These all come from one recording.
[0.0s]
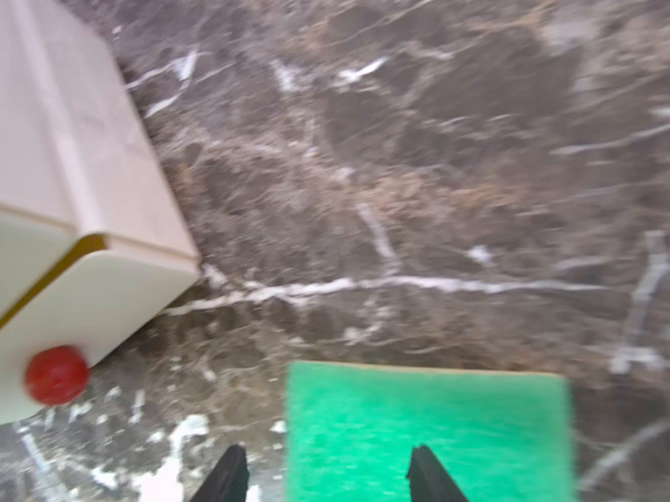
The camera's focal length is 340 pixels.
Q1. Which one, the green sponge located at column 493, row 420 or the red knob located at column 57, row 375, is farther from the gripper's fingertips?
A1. red knob

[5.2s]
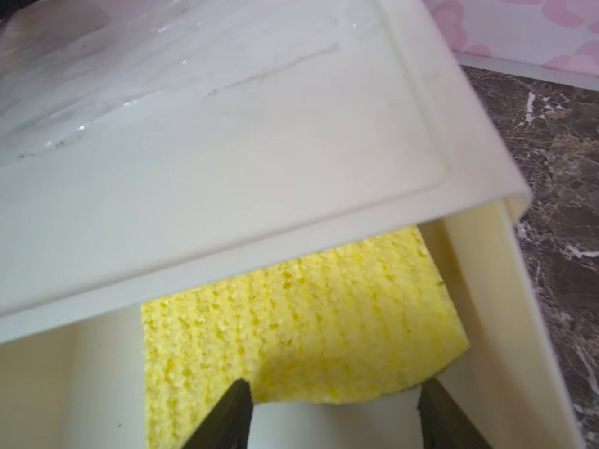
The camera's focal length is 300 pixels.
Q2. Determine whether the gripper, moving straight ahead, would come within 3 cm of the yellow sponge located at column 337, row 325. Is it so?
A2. yes

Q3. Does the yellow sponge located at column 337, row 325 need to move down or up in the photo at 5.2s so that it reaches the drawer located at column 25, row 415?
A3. down

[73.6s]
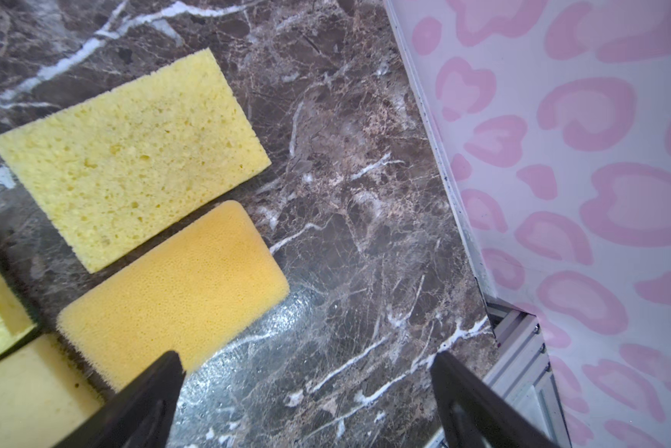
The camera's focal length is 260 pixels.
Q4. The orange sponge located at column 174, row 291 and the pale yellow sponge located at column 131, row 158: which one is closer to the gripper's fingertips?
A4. orange sponge

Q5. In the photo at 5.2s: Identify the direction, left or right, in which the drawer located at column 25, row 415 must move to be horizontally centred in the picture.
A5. right

